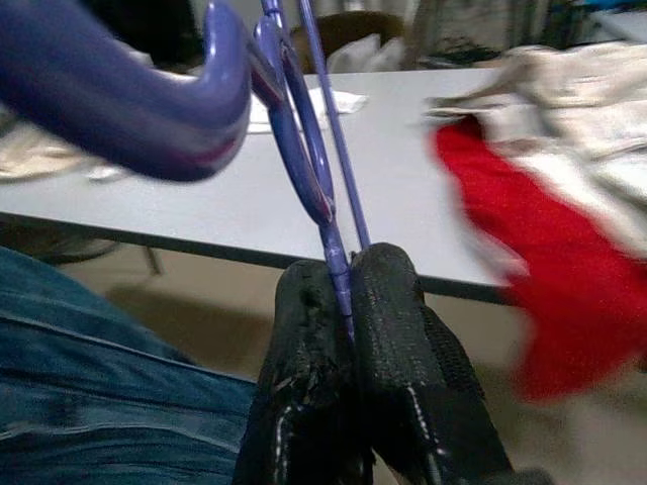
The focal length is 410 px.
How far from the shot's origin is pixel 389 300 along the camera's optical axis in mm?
69

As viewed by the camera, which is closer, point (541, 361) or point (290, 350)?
point (290, 350)

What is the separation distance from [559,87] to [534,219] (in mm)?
187

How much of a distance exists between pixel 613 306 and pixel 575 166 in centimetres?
17.2

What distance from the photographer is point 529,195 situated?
362mm

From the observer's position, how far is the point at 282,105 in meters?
0.078

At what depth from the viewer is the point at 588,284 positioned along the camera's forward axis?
265 mm

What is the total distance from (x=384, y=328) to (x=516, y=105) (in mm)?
472

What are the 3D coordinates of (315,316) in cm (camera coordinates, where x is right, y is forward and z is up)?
(-0.2, 7.0, -1.3)

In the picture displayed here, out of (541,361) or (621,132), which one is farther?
(621,132)

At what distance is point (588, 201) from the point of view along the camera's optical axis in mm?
340

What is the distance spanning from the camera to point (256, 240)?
0.339 metres

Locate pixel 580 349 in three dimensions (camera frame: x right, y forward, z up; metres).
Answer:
(0.156, 0.250, -0.067)

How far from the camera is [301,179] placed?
8.5cm

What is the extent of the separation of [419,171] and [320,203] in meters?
0.388

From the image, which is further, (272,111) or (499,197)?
(499,197)

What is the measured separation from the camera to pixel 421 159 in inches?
19.24
